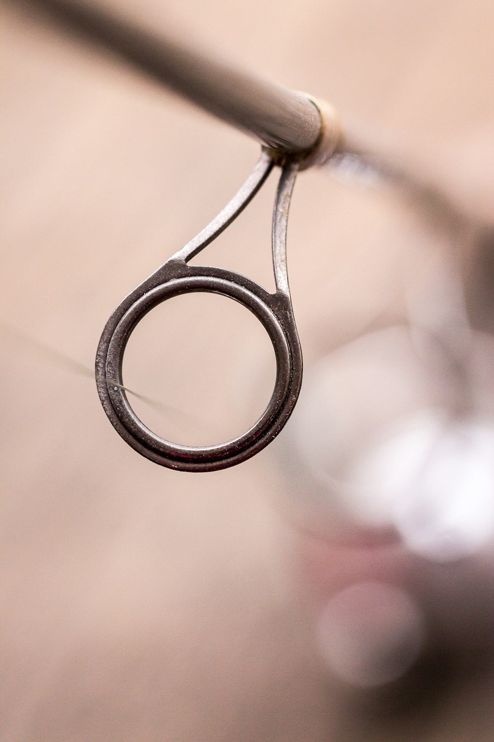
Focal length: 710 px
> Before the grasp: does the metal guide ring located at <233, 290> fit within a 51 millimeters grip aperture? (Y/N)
Y
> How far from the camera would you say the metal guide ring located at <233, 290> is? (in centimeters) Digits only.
8.2
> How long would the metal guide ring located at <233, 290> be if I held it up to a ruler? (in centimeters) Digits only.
3.7
